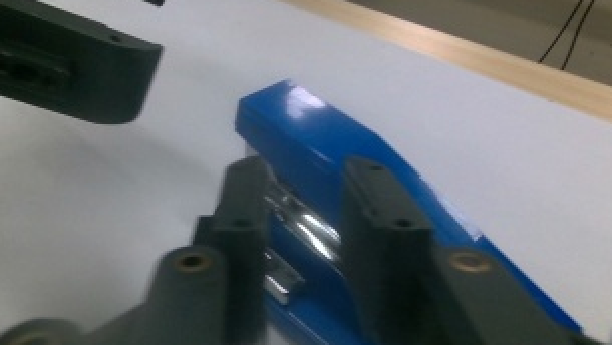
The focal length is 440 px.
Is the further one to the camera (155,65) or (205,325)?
(155,65)

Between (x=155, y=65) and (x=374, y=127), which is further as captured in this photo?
(x=374, y=127)

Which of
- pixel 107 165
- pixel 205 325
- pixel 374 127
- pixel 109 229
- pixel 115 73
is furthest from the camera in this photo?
pixel 374 127

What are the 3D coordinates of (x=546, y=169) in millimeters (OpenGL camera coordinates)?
(113, 2, -217)

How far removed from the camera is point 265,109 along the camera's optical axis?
133 millimetres

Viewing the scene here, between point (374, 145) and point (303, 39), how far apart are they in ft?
0.724

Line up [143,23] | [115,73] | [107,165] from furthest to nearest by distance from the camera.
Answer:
[143,23] > [107,165] > [115,73]

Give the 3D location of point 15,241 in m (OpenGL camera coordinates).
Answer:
(-0.112, -0.027, -0.158)

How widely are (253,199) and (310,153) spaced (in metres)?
0.044

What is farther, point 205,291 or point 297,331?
point 297,331

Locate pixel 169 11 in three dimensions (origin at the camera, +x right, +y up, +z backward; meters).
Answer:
(-0.111, 0.131, -0.343)

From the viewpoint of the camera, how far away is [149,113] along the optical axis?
0.231 meters

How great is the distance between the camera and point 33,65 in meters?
0.088

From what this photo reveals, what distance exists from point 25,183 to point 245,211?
158mm

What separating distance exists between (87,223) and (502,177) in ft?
0.604

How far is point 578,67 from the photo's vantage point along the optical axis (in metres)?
1.222

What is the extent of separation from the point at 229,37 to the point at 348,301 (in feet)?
0.772

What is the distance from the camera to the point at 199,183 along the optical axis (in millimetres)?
191

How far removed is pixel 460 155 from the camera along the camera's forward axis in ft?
0.724

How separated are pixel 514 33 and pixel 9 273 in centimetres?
133.7

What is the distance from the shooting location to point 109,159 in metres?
0.199

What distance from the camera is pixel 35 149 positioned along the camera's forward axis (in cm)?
20.0

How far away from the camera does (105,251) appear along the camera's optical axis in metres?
0.158
